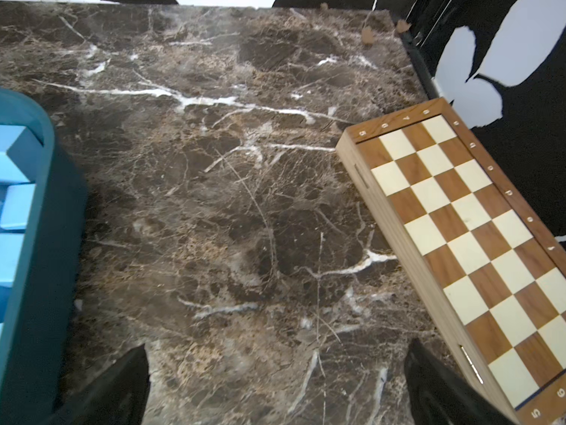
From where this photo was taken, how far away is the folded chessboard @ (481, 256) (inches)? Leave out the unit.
8.2

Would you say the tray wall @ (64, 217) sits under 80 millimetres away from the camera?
No

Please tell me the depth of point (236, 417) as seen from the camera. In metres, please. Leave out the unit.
0.167

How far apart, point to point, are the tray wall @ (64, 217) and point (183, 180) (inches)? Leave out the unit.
3.5

